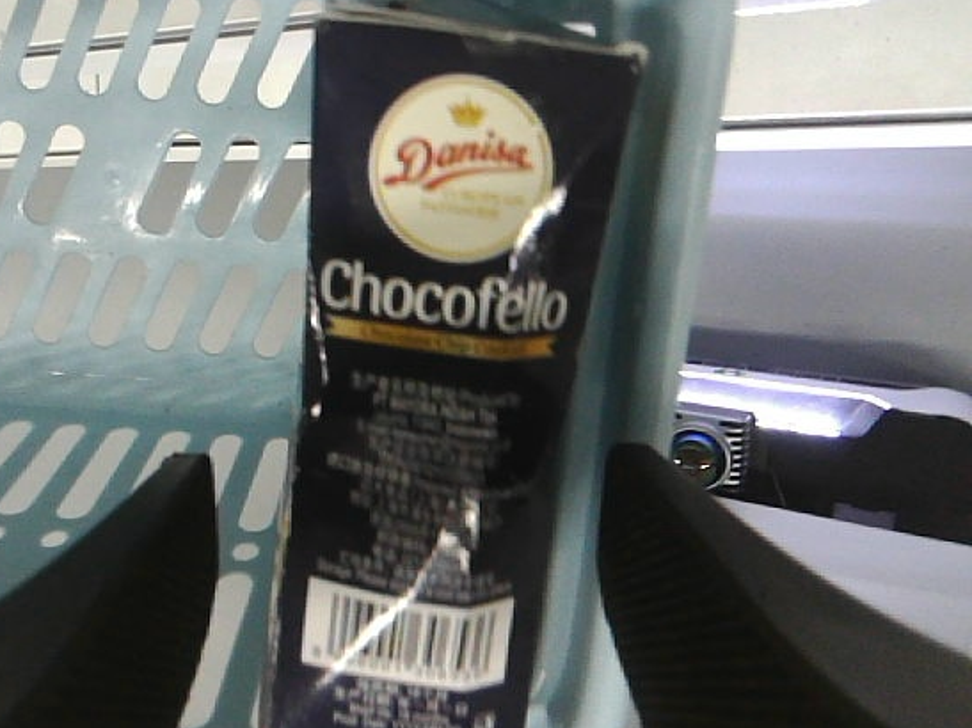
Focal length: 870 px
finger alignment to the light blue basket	102 mm left, 7 mm up
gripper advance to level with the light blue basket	166 mm
